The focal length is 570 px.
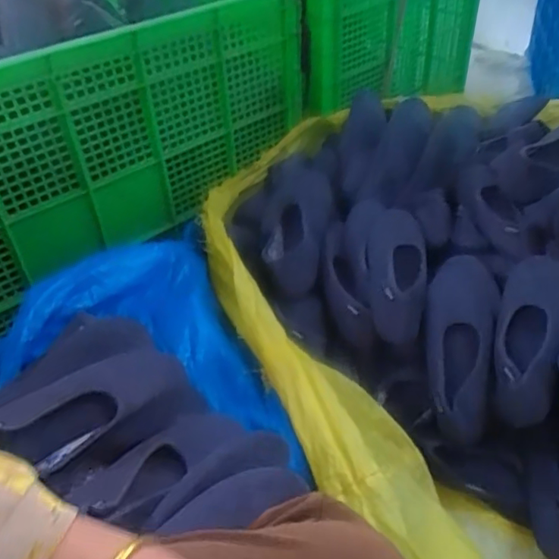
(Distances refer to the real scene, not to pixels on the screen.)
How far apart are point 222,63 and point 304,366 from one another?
1.972 ft

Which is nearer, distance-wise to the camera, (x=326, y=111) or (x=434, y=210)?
(x=434, y=210)

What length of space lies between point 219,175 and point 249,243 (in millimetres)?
167

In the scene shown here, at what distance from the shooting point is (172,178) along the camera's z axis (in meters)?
1.11

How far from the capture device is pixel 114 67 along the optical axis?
91.0 centimetres

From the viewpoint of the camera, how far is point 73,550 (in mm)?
287

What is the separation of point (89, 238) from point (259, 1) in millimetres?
522

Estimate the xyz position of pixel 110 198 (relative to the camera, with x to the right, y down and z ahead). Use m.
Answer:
(-0.296, -0.144, 1.030)

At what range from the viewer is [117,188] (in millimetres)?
1032

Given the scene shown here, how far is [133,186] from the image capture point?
1.05 metres

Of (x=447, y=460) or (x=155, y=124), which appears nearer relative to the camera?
(x=447, y=460)

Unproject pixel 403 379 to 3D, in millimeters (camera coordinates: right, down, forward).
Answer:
(196, 158, 903)

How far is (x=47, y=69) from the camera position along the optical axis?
0.85m

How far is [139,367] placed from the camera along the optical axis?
685 millimetres

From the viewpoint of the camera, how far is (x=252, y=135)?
1182 mm

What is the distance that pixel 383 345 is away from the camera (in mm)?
882

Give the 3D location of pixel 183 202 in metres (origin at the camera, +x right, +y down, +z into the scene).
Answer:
(-0.189, -0.153, 1.156)

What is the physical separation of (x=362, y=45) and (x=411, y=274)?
27.23 inches

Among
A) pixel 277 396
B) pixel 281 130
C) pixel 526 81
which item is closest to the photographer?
pixel 277 396

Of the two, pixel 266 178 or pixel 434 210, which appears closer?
pixel 434 210

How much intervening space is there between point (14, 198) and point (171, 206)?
299 millimetres

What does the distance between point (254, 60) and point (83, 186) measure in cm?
40.3

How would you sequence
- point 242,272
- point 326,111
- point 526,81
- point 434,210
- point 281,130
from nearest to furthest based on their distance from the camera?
point 242,272 → point 434,210 → point 281,130 → point 326,111 → point 526,81
